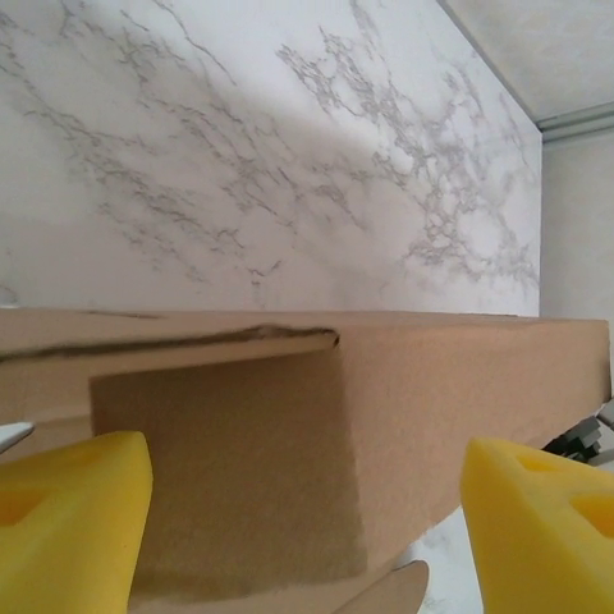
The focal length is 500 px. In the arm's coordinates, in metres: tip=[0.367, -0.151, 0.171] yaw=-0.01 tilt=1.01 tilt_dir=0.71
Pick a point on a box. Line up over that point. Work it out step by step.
Box: at (308, 435)
Spot straight below the gripper: (266, 452)
Gap right in the image: about 0.008 m
Gap up in the image: about 0.003 m
Image right, in the arm's axes = (cos(yaw), sin(yaw)) = (cos(-0.01), sin(-0.01)) = (1.000, -0.010)
Image up, in the arm's axes = (-sin(yaw), cos(yaw)) = (0.010, 1.000)
Move = gap right * image right + gap up * image up = 0.008 * (1.000, -0.010) + 0.003 * (0.010, 1.000) = (0.008, 0.003) m
Target = tip + move = (0.367, -0.151) + (0.008, 0.003) = (0.375, -0.148) m
Distance to move = sqrt(0.008^2 + 0.003^2) = 0.009 m
Already lined up (within 0.02 m)? 0.009 < 0.02, so yes
